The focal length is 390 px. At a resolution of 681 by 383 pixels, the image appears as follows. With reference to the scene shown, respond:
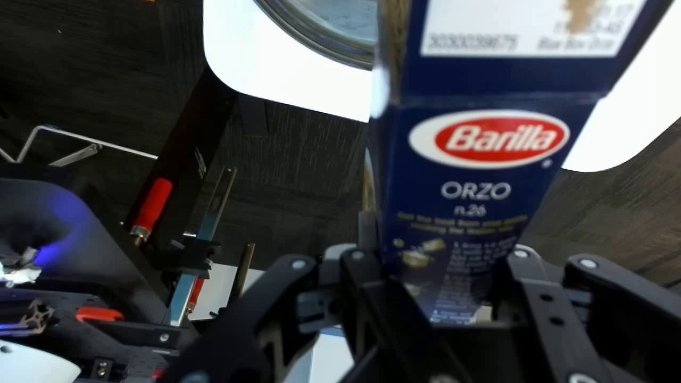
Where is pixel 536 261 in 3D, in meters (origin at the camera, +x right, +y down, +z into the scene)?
(0.060, 0.022, 0.122)

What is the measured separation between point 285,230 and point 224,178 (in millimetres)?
1181

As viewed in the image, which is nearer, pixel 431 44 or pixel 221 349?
pixel 431 44

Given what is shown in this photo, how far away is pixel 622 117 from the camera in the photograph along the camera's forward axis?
0.359m

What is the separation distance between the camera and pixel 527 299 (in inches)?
3.75

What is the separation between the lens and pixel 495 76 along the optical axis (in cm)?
6.4

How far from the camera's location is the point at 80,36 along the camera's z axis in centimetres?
103.4

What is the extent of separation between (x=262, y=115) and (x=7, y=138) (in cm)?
94.4

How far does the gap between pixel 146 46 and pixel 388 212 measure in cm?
116.7

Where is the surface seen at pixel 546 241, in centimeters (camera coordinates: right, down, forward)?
(90.8, 22.3, 174.5)

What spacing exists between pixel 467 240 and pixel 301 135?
1181mm

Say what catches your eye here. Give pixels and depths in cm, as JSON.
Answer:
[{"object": "blue box", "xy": [473, 197], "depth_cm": 8.8}]

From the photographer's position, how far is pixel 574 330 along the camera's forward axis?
8.4 cm

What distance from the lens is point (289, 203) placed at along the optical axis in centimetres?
155.3

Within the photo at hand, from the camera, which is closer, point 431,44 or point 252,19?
point 431,44

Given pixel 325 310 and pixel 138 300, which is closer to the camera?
pixel 325 310

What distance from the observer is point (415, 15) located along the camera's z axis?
0.191ft

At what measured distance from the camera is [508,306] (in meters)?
0.110
